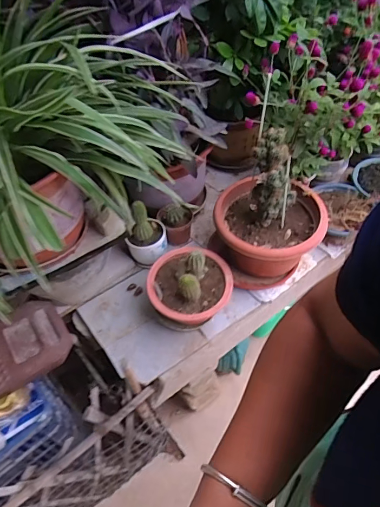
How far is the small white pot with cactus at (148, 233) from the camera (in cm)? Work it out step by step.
Edges: (142, 202), (142, 265)
Real span ≈ 17.3 cm
Span in pixels = 265 − 202 = 63 px
Focal length ≈ 390 px
Distance from the camera = focal length × real span / span in pixels = 390 × 17.3 / 63 = 107.1 cm
